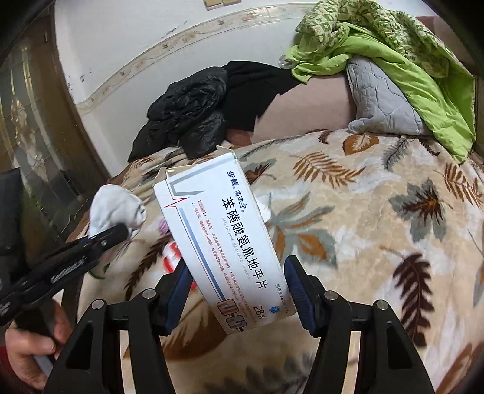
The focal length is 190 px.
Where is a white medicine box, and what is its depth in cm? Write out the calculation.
Pixel: (224, 242)
Endpoints: (184, 259), (266, 228)
Size in the image = sqrt((266 - 184)^2 + (259 - 228)^2) = 88 px
Real size: about 5.0 cm
Distance from the camera = focal length * real size / size in the image = 190 * 5.0 / 88 = 10.8 cm
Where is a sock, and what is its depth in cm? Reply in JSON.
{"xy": [115, 208], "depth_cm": 16.5}
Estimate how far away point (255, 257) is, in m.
0.106
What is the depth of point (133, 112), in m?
0.821
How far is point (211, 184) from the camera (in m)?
0.101
